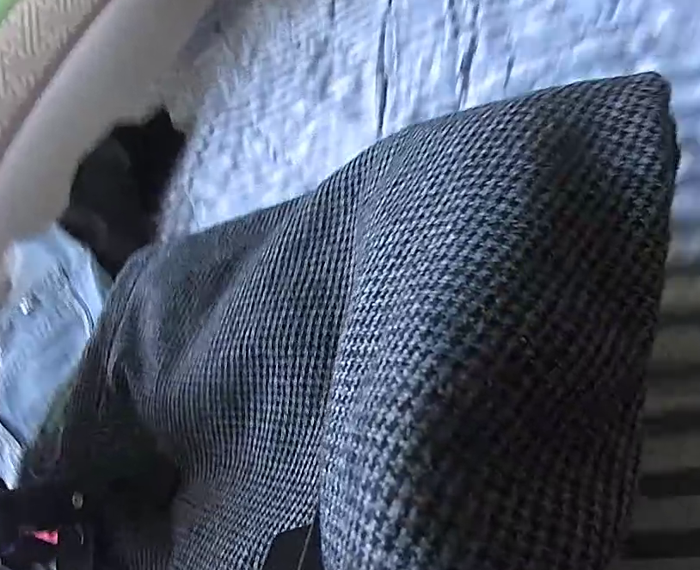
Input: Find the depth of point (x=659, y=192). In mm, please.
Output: It's roughly 80 mm from the lens.
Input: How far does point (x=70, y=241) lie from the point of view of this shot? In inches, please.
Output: I'd say 21 in.
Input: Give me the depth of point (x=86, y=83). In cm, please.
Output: Roughly 87 cm from the viewpoint.
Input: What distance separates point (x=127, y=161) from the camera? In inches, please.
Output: Its depth is about 24 in.
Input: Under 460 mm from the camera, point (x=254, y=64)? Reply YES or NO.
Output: NO.
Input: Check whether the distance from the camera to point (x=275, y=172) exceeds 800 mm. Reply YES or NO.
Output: NO.
